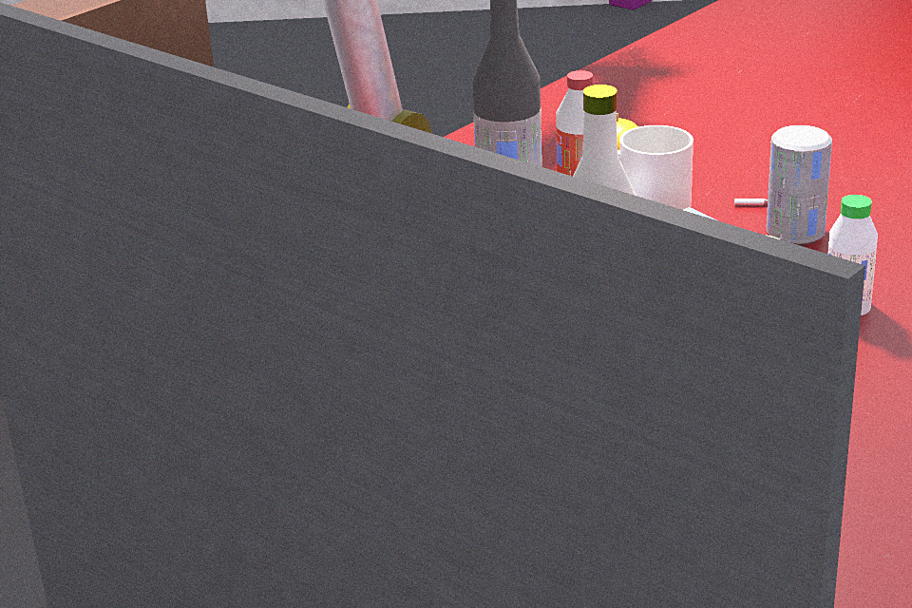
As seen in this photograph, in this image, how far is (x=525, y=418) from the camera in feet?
3.704

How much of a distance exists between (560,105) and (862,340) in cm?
47.6

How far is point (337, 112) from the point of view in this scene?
1146 millimetres

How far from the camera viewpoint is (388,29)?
15.660ft

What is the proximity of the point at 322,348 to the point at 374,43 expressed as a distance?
584 mm

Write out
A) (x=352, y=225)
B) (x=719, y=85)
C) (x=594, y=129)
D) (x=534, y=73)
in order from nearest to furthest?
(x=352, y=225)
(x=594, y=129)
(x=534, y=73)
(x=719, y=85)

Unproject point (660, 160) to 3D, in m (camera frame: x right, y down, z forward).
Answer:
(0.234, -0.164, 1.804)

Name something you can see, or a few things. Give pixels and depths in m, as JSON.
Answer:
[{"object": "mug", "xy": [658, 163], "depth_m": 1.807}]

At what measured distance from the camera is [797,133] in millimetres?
1756

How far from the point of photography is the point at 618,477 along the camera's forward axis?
1.089 m

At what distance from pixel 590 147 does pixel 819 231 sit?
45.8cm

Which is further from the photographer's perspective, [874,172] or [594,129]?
[874,172]

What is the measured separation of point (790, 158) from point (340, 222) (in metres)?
0.722

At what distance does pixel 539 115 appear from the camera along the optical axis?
177.3 cm

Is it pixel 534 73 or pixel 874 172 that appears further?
pixel 874 172

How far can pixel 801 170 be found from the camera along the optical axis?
1736 millimetres

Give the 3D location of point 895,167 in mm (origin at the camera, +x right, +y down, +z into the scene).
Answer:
(543, -168, 1953)

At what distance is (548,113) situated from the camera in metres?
2.154
